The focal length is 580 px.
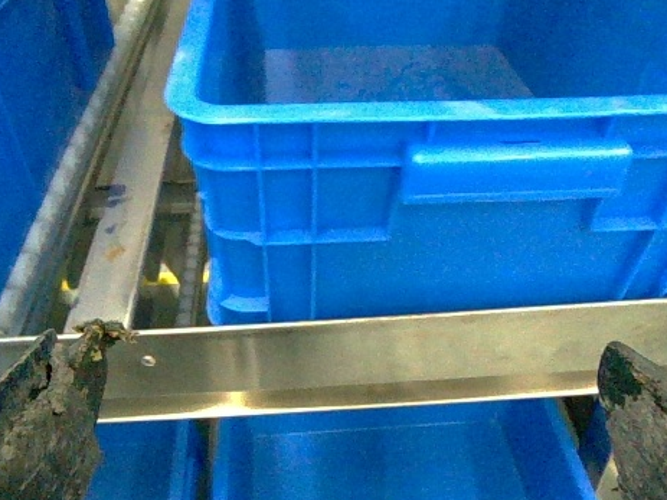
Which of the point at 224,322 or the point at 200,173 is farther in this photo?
the point at 224,322

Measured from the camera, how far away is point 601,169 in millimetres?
283

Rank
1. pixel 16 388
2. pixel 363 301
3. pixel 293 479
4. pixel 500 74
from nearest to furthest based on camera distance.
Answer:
pixel 16 388 → pixel 363 301 → pixel 500 74 → pixel 293 479

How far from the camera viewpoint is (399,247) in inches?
12.78

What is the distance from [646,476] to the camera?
9.0 centimetres

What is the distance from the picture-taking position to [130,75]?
2.105 feet

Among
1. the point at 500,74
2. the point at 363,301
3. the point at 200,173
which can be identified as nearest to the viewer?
the point at 200,173

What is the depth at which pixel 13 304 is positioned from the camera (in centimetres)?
38.0

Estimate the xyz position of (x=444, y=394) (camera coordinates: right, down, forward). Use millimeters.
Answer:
(71, 92, 377)

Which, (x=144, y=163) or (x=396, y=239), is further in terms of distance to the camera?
(x=144, y=163)

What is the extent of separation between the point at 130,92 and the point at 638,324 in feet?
1.765

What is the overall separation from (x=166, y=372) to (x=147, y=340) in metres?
0.028

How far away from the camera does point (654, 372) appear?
0.091m

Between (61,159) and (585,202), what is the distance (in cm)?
43.9

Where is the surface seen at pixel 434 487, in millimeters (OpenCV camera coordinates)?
(142, 336, 832)

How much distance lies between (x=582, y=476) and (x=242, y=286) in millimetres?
564

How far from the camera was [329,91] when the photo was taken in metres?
0.609

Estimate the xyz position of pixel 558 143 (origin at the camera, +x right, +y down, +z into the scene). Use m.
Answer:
(0.109, -0.052, 0.281)

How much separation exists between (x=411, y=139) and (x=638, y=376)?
19.5 cm

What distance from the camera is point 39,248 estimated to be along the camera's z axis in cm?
41.8

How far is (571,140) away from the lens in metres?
0.283

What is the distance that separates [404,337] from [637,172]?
0.155m

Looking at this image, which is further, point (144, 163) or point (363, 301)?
point (144, 163)
